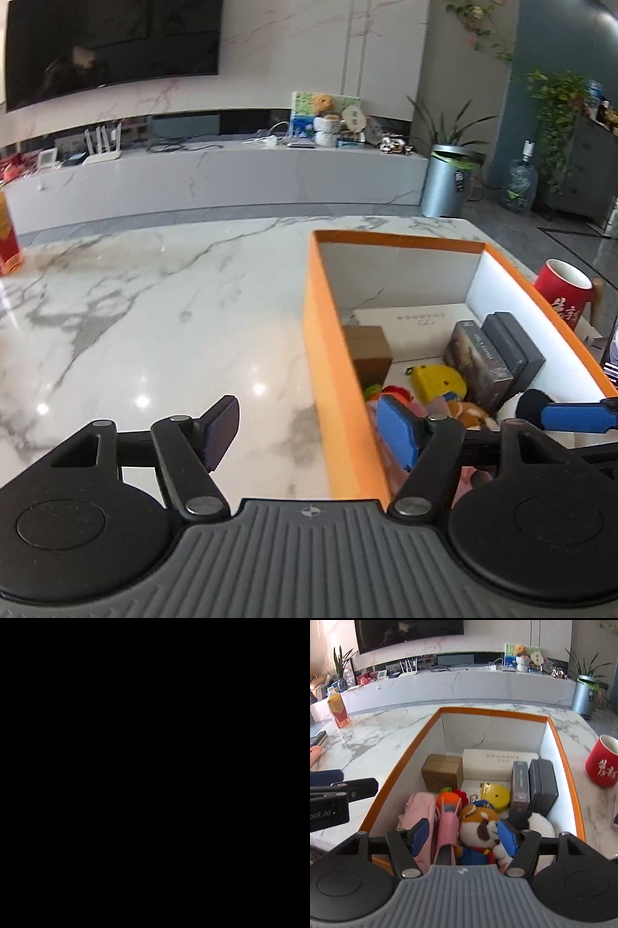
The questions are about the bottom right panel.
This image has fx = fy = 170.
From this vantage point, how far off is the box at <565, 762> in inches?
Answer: 7.6
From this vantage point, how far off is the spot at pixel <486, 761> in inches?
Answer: 13.0
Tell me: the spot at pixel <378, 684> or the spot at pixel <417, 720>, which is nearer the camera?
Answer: spot at pixel <417, 720>
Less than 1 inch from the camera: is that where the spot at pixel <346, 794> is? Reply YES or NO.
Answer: NO
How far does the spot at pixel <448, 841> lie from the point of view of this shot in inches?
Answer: 6.9
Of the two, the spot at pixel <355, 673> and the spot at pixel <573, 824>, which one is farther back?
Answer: spot at pixel <355, 673>
